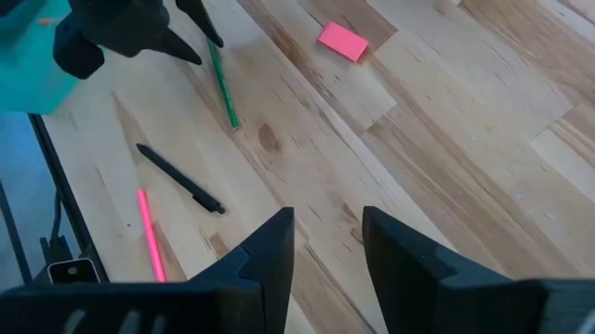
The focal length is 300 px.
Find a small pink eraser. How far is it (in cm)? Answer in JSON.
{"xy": [336, 37], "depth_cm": 28.0}
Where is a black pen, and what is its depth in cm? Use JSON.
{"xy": [205, 199], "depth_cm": 30.1}
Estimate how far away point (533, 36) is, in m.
0.226
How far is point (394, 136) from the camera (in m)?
0.251
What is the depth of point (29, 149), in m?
0.425
